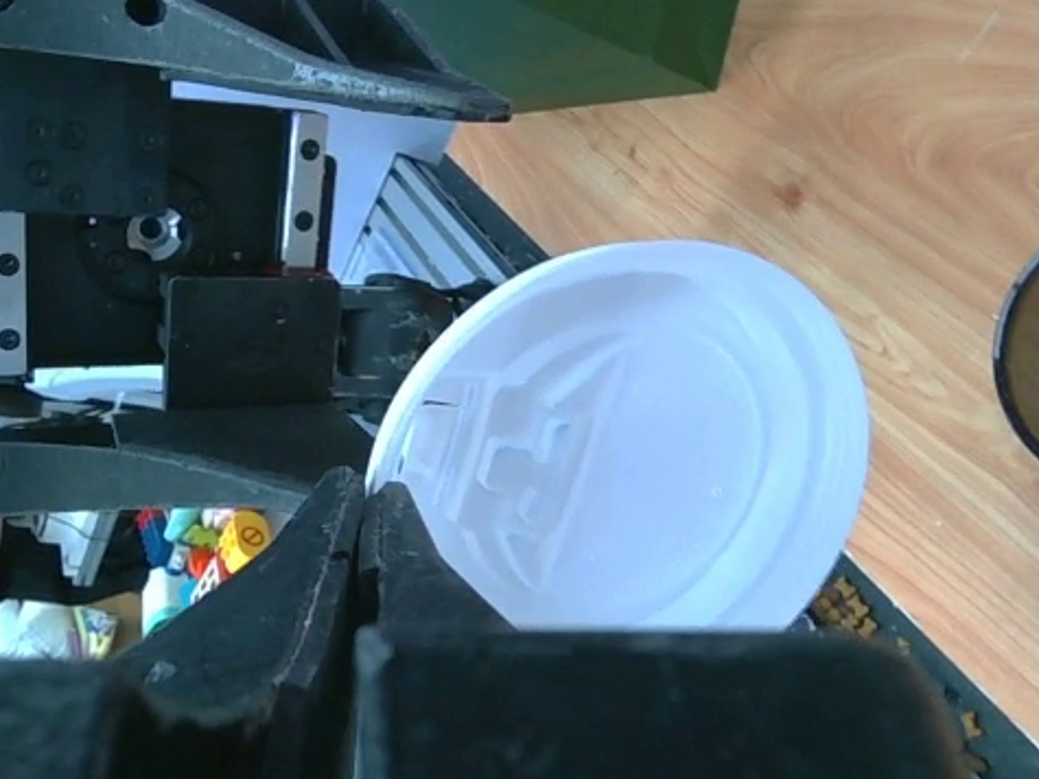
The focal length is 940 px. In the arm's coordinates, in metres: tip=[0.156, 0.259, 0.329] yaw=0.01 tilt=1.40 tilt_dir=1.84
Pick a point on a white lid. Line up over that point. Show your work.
White lid: at (622, 440)
Where the gripper would land: (539, 516)
Offset right in the picture ~ 0.010 m
Offset up in the picture ~ 0.013 m
Picture right, in the arm's axes = (cos(yaw), sin(yaw)) = (cos(0.01), sin(0.01)) = (1.000, 0.010)
Picture up, in the arm's axes = (-sin(yaw), cos(yaw)) = (-0.010, 1.000)
Move = offset right * picture right + offset up * picture up = 0.010 * (1.000, 0.010) + 0.013 * (-0.010, 1.000) = (0.010, 0.013) m
New position = tip + move = (0.156, 0.259) + (0.010, 0.013) = (0.166, 0.272) m
Length of the move = sqrt(0.010**2 + 0.013**2) = 0.016 m
Lined up to begin with (within 0.02 m)? 0.016 < 0.02, so yes
